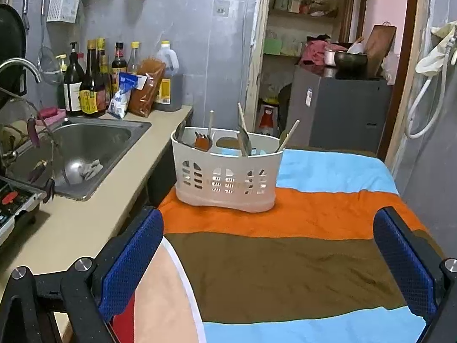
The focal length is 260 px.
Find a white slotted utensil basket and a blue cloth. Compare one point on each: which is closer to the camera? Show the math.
White slotted utensil basket: pixel (213, 178), depth: about 42.5 cm
Blue cloth: pixel (305, 170), depth: about 61.5 cm
Comparison: 42.5 < 61.5
Closer: white slotted utensil basket
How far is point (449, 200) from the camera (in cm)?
88.4
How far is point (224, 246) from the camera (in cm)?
36.9
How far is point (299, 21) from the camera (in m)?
2.18
